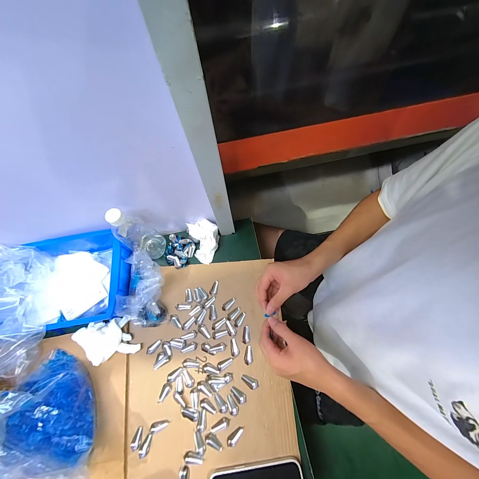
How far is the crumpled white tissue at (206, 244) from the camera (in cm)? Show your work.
Endpoints: (198, 220), (210, 263)
True size ≈ 11.8 cm
Size in the image = √((210 − 198)² + (263 − 220)²) = 45 px
Focal length ≈ 210 px
Distance from the camera = focal length × true size / size in the image = 210 × 11.8 / 45 = 55.1 cm
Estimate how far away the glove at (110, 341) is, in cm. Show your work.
Endpoints: (71, 338), (128, 318)
True size ≈ 13.6 cm
Size in the image = √((128 − 71)² + (338 − 318)²) = 60 px
Distance from the camera = focal length × true size / size in the image = 210 × 13.6 / 60 = 47.6 cm
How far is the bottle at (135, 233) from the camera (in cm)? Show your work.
Endpoints: (104, 215), (164, 251)
True size ≈ 16.9 cm
Size in the image = √((164 − 104)² + (251 − 215)²) = 70 px
Distance from the camera = focal length × true size / size in the image = 210 × 16.9 / 70 = 50.7 cm
